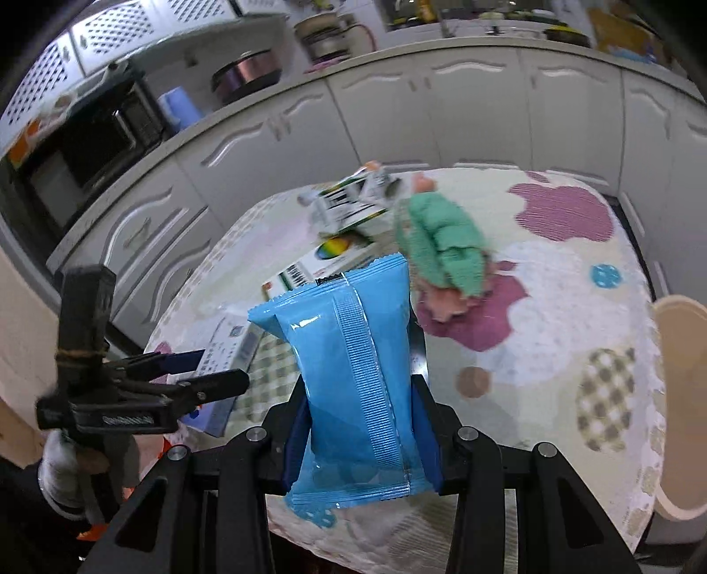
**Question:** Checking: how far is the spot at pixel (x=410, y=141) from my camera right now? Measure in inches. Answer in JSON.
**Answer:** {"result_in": 44.2}

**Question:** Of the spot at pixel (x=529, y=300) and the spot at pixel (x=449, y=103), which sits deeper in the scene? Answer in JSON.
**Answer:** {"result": "spot at pixel (x=449, y=103)"}

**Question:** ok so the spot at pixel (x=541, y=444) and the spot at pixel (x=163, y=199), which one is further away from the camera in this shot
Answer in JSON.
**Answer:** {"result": "spot at pixel (x=163, y=199)"}

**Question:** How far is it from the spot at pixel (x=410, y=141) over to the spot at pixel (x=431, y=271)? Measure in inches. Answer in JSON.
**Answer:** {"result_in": 49.9}

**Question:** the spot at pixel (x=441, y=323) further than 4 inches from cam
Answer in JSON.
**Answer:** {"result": true}

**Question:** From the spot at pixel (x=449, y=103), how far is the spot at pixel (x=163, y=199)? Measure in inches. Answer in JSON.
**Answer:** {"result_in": 45.4}

